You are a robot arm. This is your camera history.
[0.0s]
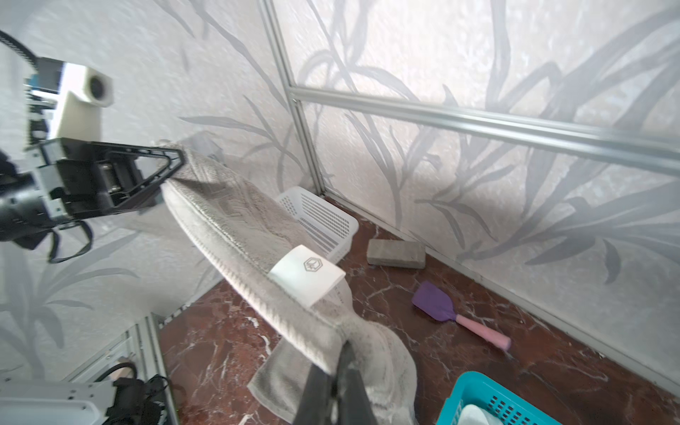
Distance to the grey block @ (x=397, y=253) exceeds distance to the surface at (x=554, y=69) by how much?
35.6 cm.
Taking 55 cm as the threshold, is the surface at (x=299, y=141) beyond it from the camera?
Yes.
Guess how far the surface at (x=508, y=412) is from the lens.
38.6 cm.
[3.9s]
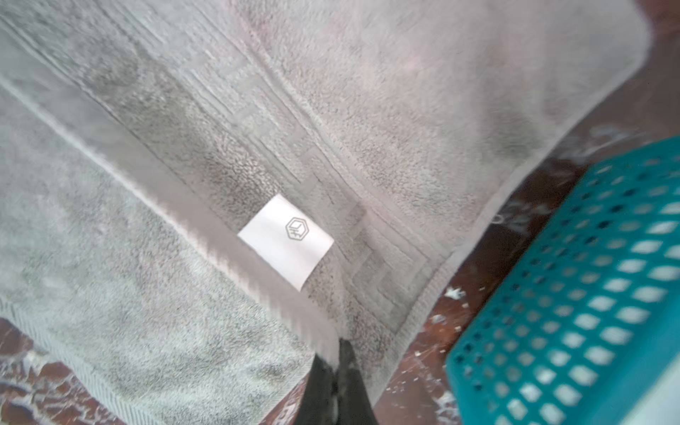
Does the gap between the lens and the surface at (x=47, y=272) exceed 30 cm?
No.
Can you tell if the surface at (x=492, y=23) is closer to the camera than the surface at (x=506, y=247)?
Yes.
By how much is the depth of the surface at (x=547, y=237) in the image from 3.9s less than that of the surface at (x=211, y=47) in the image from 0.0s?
46.0 cm.
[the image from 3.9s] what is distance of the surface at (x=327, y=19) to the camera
13.8 cm.
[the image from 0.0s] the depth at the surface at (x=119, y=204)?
24.2 cm.
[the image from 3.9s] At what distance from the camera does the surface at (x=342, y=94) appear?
14.5 cm.
